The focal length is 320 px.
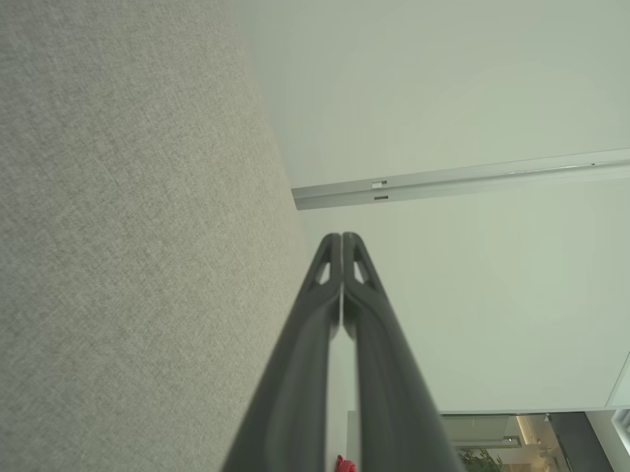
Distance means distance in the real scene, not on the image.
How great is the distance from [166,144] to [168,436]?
0.575 feet

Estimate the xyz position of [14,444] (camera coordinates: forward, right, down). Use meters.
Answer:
(0.117, -0.112, 0.078)

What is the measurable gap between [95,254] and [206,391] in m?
0.124

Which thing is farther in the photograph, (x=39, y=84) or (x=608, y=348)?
(x=608, y=348)

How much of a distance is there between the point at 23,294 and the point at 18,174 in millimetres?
46

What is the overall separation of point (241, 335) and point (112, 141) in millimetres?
175

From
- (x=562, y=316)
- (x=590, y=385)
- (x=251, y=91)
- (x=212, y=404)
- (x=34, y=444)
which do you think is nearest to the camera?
(x=34, y=444)

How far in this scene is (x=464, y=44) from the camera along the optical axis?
0.541 meters

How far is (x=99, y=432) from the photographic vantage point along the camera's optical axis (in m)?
0.149

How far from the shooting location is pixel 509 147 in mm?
633

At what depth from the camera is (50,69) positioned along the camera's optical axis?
134mm

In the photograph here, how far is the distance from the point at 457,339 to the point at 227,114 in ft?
3.259

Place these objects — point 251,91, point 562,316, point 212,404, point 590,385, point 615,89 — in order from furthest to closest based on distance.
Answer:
point 590,385
point 562,316
point 615,89
point 251,91
point 212,404

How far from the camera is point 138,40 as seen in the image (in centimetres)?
18.3

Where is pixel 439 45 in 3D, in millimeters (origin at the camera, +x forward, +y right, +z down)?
(549, 224, -344)

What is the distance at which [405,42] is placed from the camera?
1.816 ft

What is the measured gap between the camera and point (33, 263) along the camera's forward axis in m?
0.127

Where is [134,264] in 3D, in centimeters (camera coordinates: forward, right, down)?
(17.3, -9.5, 1.5)

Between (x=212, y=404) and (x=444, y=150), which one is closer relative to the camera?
(x=212, y=404)

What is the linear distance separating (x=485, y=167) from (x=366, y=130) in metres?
0.272

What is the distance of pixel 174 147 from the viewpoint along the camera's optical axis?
0.208 m

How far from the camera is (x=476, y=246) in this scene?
80.0 centimetres

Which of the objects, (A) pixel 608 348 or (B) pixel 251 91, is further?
(A) pixel 608 348
